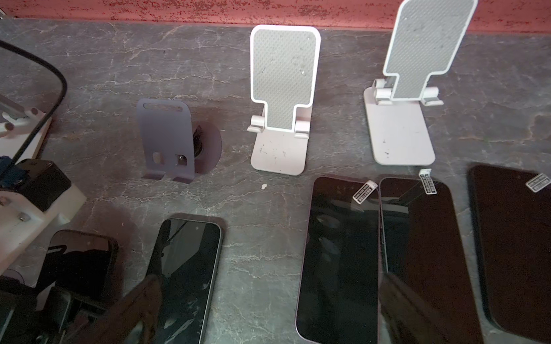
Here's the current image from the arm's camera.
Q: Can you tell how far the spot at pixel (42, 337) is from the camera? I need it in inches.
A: About 5.6 in.
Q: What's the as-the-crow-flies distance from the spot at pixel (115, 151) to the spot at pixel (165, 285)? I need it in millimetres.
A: About 192 mm.
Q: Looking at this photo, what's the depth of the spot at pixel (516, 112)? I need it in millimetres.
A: About 291 mm.
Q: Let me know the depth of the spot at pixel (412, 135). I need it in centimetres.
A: About 27.7 cm.
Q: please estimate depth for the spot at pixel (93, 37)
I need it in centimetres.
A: About 41.1 cm.
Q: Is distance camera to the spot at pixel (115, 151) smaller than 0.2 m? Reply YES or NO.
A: NO.
